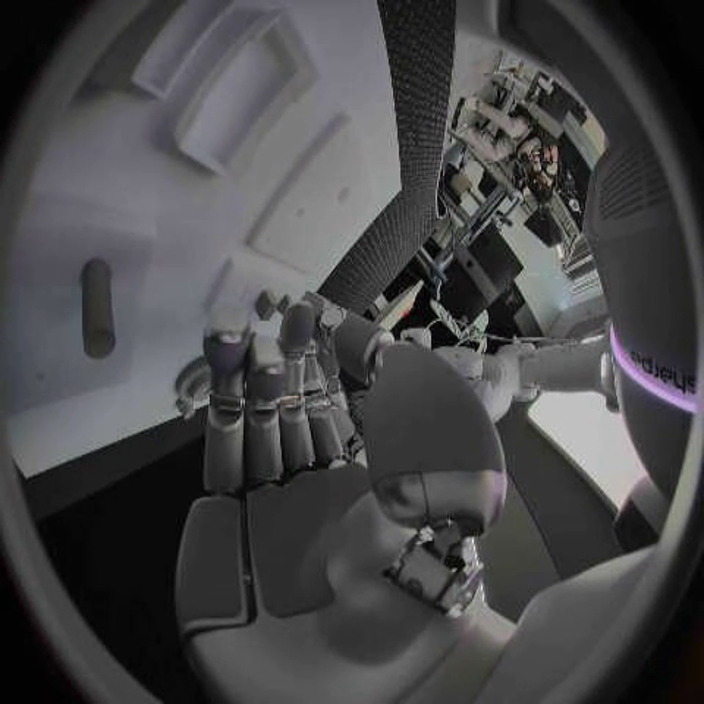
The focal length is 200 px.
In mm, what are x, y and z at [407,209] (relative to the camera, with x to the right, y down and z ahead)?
(109, -208, 312)

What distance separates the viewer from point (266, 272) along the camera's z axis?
17.7cm

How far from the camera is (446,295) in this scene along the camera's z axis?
117.5cm

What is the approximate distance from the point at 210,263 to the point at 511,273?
1.25 meters

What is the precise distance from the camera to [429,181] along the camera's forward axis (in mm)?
284

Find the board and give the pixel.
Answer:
(118,176)

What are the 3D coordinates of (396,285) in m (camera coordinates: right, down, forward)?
(0.521, -0.558, 1.972)

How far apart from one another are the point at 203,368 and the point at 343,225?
0.686 ft

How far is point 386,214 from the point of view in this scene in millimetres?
278

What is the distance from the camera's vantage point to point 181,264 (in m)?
0.10

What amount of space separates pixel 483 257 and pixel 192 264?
123.7 centimetres

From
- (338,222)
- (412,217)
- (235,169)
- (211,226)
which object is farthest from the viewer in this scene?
(412,217)

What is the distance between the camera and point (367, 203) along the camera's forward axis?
21.2 cm

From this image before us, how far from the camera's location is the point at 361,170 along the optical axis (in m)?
0.16

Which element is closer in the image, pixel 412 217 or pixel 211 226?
pixel 211 226

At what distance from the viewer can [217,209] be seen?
98mm

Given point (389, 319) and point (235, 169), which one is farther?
point (389, 319)

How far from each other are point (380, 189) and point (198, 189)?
0.662ft
